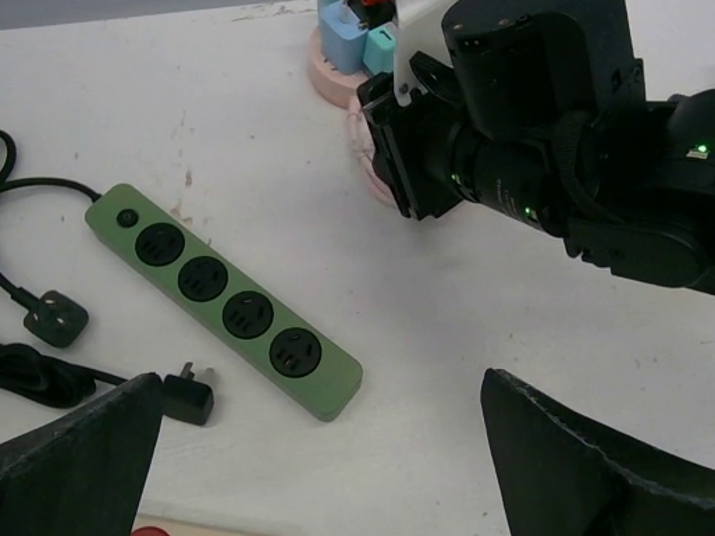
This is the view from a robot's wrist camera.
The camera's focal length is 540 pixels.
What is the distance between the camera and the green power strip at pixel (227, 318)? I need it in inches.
15.2 inches
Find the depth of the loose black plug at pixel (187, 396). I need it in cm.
36.0 centimetres
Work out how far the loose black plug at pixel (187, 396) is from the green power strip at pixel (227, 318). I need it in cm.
6.0 centimetres
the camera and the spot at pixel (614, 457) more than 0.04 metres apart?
yep
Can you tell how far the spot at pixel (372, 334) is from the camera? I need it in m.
0.419 metres
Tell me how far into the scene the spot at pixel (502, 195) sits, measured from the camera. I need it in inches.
11.0 inches
